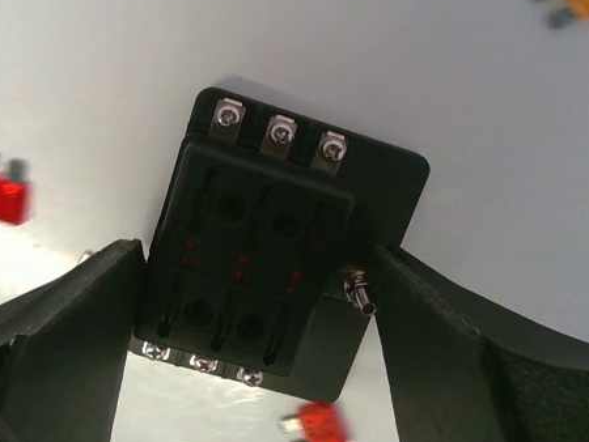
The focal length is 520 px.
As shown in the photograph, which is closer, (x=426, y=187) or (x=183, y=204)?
(x=183, y=204)

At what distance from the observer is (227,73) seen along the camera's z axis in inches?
5.75

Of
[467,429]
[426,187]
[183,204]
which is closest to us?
[467,429]

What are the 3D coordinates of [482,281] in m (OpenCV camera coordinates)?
(0.059, 0.019, 0.167)

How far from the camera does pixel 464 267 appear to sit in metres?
0.17

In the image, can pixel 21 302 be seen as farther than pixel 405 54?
No

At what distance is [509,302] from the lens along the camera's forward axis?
170mm

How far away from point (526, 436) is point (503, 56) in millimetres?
115

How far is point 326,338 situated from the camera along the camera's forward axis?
16.2 centimetres

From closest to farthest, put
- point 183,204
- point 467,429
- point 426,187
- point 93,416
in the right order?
1. point 467,429
2. point 93,416
3. point 183,204
4. point 426,187

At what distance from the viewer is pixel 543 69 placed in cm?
15.0

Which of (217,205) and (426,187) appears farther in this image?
(426,187)

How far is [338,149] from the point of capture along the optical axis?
0.14 meters

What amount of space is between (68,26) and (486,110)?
0.12m

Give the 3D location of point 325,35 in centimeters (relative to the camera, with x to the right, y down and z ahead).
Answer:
(0.9, -5.3, 14.4)

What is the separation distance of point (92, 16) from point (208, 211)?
6.6cm

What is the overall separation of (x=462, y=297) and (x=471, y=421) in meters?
0.03

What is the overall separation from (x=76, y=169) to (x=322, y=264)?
3.11 inches

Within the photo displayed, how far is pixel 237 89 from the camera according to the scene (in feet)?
0.48

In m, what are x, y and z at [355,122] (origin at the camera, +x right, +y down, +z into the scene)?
(0.018, -0.029, 0.152)

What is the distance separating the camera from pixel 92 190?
0.504ft

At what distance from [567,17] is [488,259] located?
2.93 inches

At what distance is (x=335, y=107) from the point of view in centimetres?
15.0
